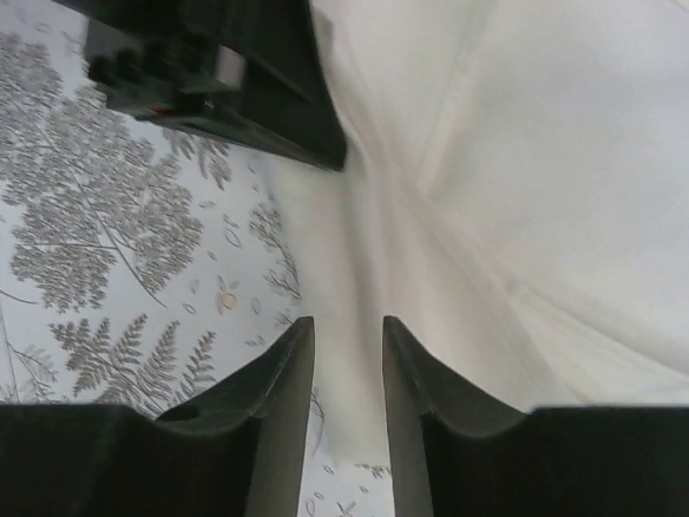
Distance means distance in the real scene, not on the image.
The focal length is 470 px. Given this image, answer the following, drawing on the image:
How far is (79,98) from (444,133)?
7.22 inches

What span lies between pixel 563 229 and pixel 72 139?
249 mm

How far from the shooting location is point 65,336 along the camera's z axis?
0.248 m

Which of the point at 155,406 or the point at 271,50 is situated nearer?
the point at 271,50

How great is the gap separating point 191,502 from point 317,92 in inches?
6.71

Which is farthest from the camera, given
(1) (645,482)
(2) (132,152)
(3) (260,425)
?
(2) (132,152)

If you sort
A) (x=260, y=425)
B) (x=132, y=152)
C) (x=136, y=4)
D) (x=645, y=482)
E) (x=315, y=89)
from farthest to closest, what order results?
1. (x=132, y=152)
2. (x=315, y=89)
3. (x=136, y=4)
4. (x=260, y=425)
5. (x=645, y=482)

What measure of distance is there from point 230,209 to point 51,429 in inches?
8.16

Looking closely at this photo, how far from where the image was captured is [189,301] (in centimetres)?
24.0

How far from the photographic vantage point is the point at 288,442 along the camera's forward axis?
0.292ft

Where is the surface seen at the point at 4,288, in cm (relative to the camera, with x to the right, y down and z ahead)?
(-18.3, 1.6, 24.9)

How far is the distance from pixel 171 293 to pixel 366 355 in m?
0.105

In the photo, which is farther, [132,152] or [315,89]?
[132,152]

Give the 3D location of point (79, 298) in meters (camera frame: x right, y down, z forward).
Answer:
(-0.140, 0.021, 0.245)

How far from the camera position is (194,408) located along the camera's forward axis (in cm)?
7.5

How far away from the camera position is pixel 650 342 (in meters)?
0.219

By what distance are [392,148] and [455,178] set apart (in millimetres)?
34

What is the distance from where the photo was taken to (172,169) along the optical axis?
0.235 m

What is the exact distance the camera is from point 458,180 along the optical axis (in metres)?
0.221

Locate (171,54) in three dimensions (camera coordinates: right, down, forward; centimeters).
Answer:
(-4.6, -5.4, 12.3)

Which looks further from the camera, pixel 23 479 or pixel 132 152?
pixel 132 152

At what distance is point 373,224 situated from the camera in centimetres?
22.6

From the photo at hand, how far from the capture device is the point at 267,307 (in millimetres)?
237
